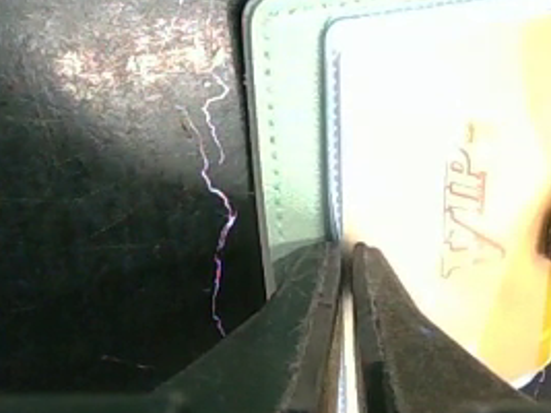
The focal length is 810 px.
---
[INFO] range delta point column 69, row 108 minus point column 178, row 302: -2 centimeters.
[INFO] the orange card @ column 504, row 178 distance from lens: 16 centimeters.
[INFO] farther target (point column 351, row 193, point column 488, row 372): Point column 351, row 193.
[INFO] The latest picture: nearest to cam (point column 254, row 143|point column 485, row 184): Point column 254, row 143.
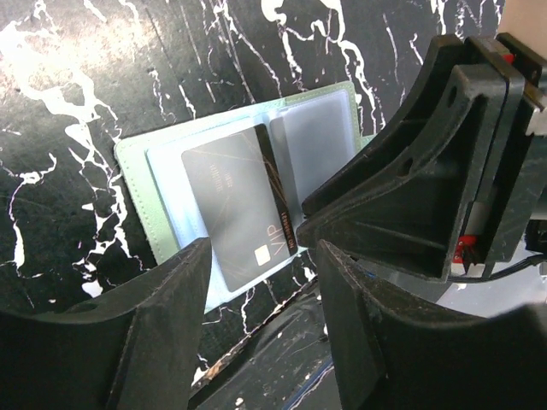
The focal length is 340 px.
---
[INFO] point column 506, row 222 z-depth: 14 centimeters.
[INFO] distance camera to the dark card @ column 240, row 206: 19 centimeters.
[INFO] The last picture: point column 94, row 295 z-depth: 16 centimeters.
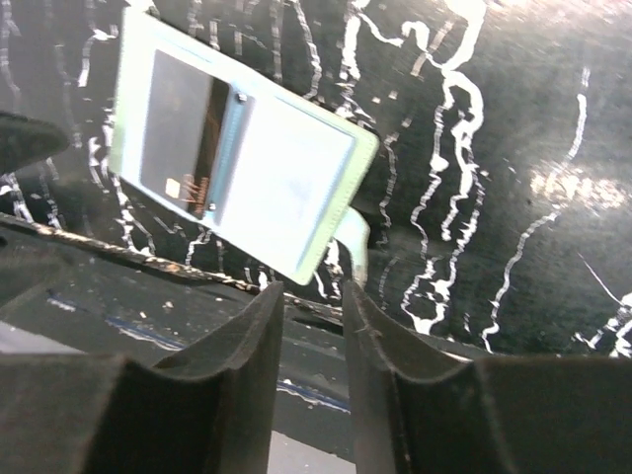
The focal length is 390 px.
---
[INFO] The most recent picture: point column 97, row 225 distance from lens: 30 centimeters.
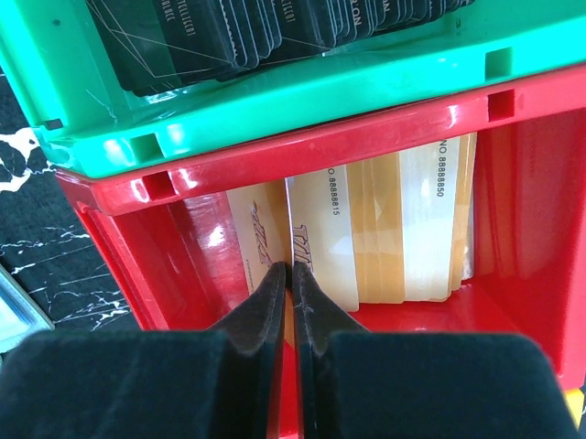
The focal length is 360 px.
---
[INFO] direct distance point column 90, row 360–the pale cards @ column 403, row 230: 15 centimeters.
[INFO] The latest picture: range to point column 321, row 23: 13 centimeters.
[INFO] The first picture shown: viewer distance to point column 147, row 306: 14 centimeters.
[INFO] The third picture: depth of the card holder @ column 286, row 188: 21 centimeters.
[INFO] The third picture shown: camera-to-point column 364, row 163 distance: 20 centimeters.
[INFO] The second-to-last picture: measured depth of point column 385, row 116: 19 centimeters.
